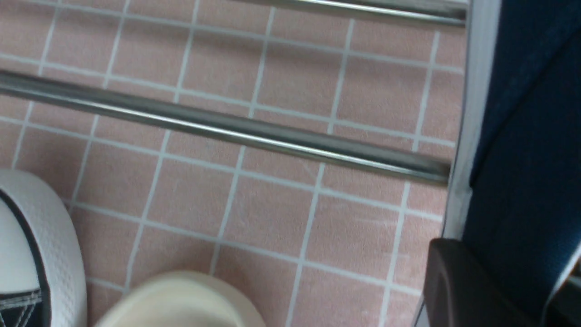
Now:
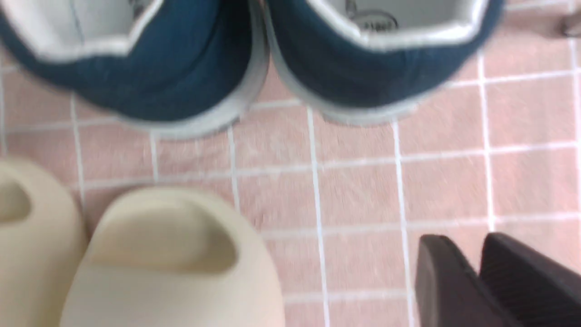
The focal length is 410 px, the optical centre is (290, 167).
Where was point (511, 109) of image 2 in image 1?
out of view
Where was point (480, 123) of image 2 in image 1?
out of view
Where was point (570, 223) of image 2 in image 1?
out of view
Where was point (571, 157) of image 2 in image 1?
out of view
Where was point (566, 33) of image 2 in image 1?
out of view
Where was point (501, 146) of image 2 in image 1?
out of view
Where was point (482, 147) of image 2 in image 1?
out of view
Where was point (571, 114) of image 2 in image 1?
out of view
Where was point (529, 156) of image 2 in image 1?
out of view
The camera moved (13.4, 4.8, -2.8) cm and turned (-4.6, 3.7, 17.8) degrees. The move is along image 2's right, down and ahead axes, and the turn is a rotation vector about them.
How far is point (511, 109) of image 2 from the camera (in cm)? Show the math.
Match in image 1: out of view, so can't triangulate
Depth ≈ 23.2 cm
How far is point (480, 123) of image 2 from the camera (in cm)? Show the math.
Match in image 1: out of view, so can't triangulate
Depth ≈ 23.4 cm
